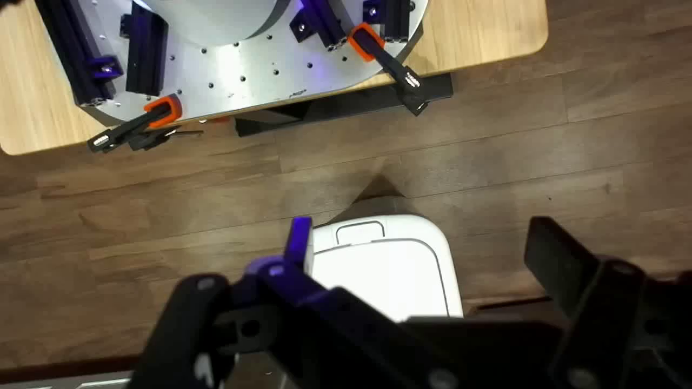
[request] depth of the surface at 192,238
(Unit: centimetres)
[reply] Roughly 140.0 cm.
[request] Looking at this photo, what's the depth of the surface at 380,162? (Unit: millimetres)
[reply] Roughly 1276 mm.
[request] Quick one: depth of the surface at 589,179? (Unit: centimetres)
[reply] Roughly 119.5 cm.
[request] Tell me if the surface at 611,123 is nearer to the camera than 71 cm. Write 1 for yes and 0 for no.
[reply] 0
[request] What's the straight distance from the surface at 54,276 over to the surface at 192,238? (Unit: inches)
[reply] Roughly 23.1 in.
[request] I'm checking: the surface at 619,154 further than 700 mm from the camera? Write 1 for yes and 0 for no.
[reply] 1
